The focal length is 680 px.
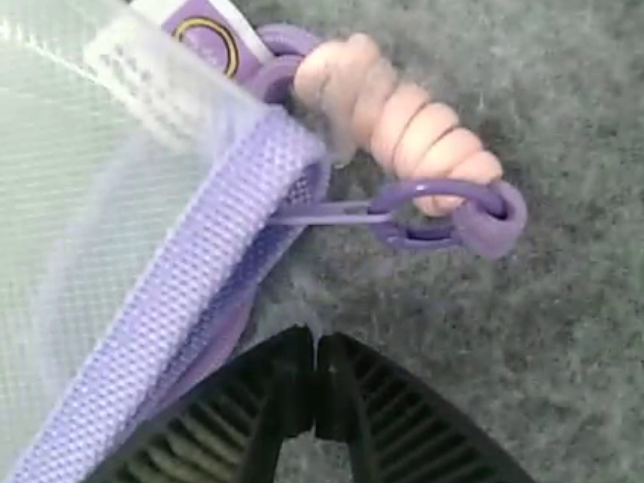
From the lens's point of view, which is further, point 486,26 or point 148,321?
point 486,26

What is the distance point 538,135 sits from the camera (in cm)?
14.0

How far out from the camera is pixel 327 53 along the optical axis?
12.9 cm

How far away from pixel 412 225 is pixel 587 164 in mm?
39

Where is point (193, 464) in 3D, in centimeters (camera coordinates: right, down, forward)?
(-1.7, 3.0, 9.5)

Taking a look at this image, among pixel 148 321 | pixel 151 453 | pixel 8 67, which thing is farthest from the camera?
pixel 8 67

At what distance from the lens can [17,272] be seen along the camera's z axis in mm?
142

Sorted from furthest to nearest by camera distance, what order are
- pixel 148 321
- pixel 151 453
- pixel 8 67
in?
pixel 8 67
pixel 148 321
pixel 151 453

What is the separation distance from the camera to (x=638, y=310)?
0.440 ft

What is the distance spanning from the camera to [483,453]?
95 mm

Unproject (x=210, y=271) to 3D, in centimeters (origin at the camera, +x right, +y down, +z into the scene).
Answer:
(-1.8, 0.5, 11.5)

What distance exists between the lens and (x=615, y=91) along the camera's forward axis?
0.461 ft

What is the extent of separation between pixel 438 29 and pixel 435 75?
0.010 m

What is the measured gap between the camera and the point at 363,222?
0.437 ft

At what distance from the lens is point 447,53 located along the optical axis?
0.143 m

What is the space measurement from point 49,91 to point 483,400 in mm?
105

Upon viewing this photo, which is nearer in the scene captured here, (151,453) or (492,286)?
(151,453)

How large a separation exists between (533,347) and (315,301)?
0.146ft

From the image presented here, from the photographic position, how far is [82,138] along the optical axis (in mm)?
140

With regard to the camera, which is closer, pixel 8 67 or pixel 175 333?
pixel 175 333

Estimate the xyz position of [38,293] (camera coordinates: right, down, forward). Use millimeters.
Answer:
(-56, 10, 141)

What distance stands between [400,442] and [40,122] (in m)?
0.095
